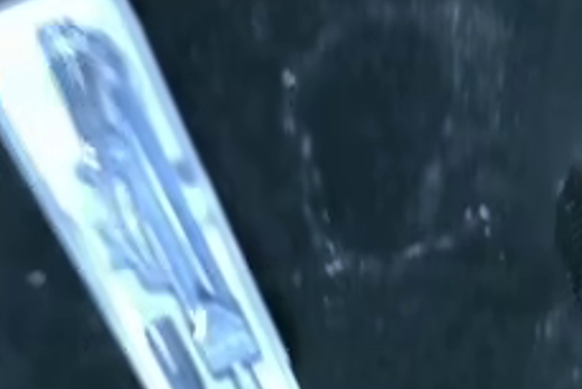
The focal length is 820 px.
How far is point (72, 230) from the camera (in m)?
0.188
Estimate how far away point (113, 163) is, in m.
0.183
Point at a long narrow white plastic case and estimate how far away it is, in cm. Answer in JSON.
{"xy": [57, 57], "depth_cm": 17.1}
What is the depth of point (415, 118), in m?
0.207
